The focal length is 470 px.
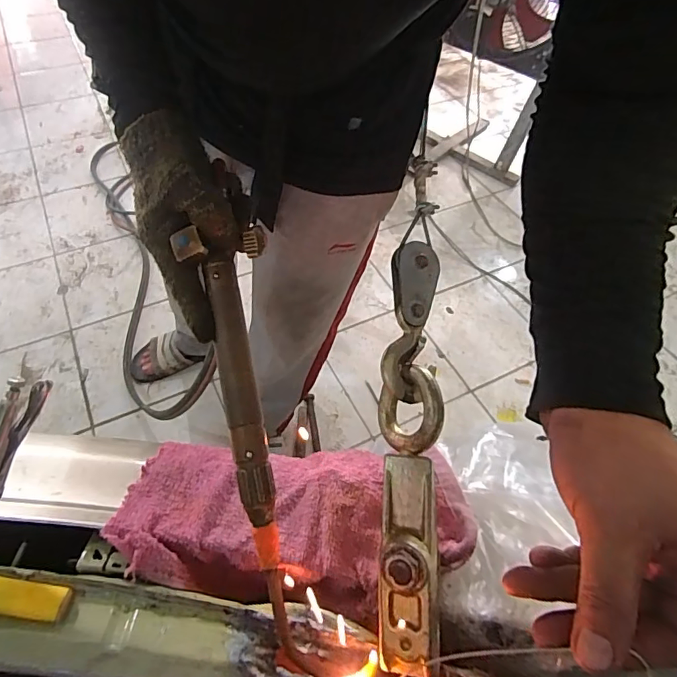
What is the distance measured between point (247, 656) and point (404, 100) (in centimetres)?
48.3

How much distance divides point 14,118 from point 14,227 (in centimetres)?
80.6

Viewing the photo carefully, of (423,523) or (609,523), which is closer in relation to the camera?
(609,523)

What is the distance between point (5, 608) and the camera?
0.343 m

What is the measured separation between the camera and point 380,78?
0.411m

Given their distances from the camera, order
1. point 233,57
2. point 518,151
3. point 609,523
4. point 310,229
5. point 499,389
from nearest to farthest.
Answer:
point 609,523 < point 233,57 < point 310,229 < point 499,389 < point 518,151

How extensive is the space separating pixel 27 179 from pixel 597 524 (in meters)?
2.036

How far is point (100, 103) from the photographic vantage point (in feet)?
6.427

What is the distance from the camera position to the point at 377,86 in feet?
1.372

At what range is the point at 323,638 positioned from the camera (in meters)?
0.376

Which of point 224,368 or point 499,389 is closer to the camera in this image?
point 224,368

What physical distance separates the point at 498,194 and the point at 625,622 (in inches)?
71.14

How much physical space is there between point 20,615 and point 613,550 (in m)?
0.387

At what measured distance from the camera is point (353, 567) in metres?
0.426

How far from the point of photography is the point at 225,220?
1.087 feet

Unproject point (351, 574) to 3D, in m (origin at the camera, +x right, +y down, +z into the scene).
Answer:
(0.008, 0.194, 0.424)

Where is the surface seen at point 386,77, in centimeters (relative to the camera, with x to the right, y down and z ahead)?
(4.3, -24.0, 41.3)

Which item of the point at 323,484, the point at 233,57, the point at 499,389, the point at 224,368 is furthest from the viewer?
the point at 499,389

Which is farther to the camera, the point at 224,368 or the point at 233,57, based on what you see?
the point at 233,57

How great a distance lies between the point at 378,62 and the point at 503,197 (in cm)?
158.4

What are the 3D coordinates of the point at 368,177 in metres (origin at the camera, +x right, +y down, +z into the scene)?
(0.030, -0.171, 0.482)

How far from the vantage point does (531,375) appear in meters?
1.394

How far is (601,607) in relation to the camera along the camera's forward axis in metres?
0.251
